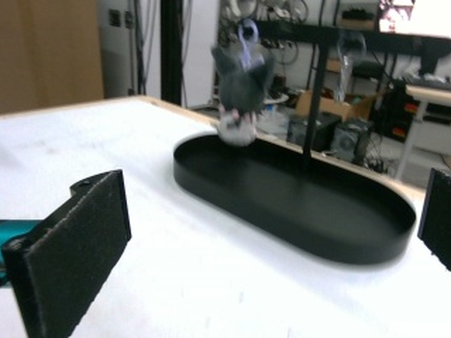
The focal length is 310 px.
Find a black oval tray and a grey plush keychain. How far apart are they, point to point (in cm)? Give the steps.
Black oval tray: pixel (324, 207), depth ≈ 36.0 cm
Grey plush keychain: pixel (245, 75), depth ≈ 38.6 cm
Gap across the image ≈ 18.8 cm
Depth gap = 38.6 - 36.0 = 2.6 cm
Total distance = sqrt(gap across the image^2 + depth gap^2) = sqrt(18.8^2 + 2.6^2) = 19.0 cm
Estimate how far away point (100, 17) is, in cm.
210.7
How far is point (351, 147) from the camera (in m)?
1.72
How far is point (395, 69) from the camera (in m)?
2.80
